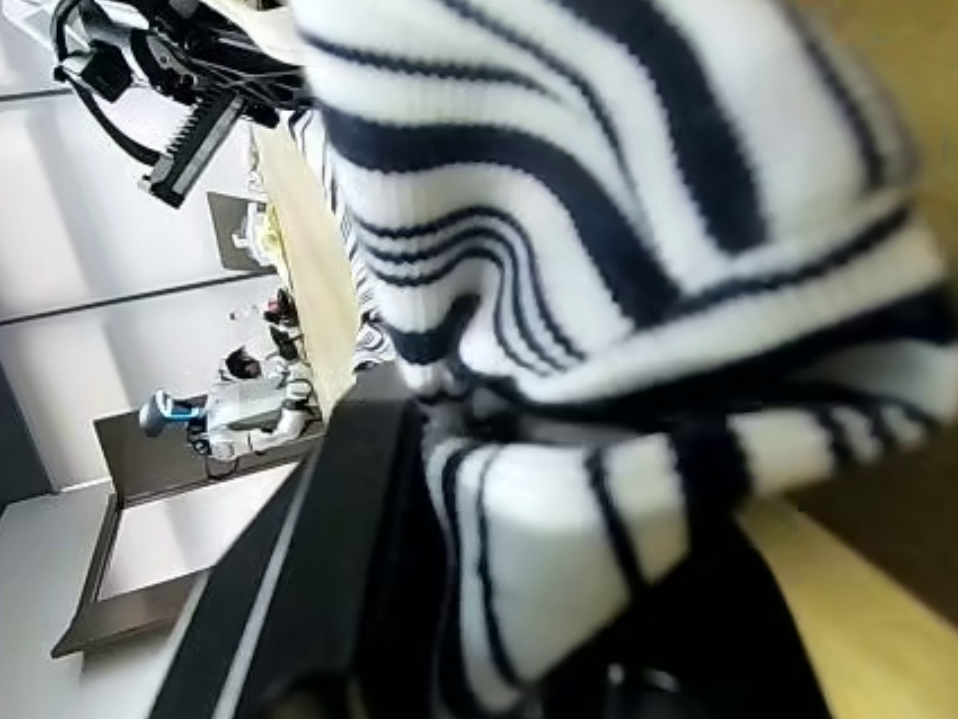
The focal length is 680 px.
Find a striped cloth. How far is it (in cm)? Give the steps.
Pixel: (566, 165)
Edges: (375, 296), (913, 181)
Apparent span = sqrt((913 - 375)**2 + (296 - 181)**2) = 550 px
Real span ~ 5.1 cm
Distance from the camera = focal length * real span / apparent span = 680 * 5.1 / 550 = 6.3 cm
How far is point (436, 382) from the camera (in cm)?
7.4
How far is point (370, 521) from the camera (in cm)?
6.1
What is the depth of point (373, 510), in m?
0.062
